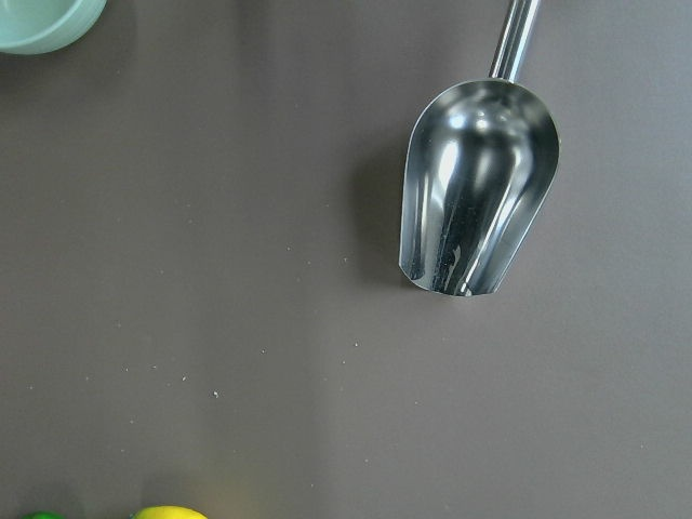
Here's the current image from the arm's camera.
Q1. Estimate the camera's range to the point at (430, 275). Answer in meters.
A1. I'd estimate 0.356 m.

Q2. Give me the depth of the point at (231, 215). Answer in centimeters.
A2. Looks like 37.7 cm.

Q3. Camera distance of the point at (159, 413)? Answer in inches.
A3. 15.1 in, roughly.

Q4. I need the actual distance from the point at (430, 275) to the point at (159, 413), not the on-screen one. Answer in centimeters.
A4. It's about 23.1 cm.

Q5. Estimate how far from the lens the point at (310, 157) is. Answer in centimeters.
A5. Roughly 37.3 cm from the viewpoint.

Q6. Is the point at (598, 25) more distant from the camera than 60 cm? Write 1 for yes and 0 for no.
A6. 0

